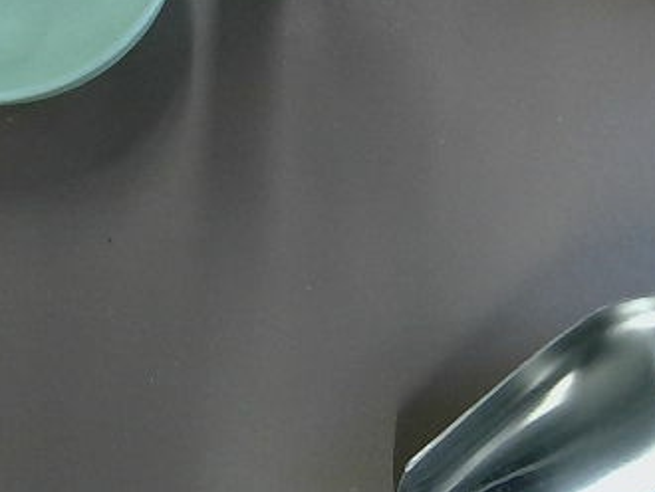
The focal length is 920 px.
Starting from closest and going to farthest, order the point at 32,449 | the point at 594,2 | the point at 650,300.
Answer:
1. the point at 650,300
2. the point at 32,449
3. the point at 594,2

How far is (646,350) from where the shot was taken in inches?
13.94

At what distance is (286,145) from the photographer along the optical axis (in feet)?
1.285

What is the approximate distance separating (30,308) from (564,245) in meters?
0.226

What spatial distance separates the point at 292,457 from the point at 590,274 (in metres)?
0.148

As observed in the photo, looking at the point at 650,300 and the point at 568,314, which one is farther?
the point at 568,314

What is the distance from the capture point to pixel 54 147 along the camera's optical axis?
0.389m

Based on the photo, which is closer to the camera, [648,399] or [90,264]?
[648,399]

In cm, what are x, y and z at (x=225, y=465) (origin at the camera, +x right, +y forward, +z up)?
(-4.2, 37.9, -9.0)

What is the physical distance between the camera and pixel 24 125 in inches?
15.33

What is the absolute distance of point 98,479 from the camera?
1.234 ft

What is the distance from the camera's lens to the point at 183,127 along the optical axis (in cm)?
39.1

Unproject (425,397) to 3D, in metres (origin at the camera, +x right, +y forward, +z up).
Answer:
(0.041, 0.385, -0.063)

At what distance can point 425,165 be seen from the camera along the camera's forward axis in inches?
15.48

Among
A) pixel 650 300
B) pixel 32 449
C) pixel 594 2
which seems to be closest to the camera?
pixel 650 300

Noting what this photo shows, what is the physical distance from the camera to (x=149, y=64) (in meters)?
0.394

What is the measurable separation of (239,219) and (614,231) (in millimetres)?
161

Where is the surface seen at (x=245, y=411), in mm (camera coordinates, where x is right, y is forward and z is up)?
(-34, 381, -69)

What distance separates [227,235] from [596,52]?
180 millimetres

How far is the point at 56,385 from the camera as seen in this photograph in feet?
1.243

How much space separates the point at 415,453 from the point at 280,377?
64 mm

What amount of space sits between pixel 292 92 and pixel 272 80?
10 millimetres

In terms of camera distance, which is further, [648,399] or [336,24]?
[336,24]
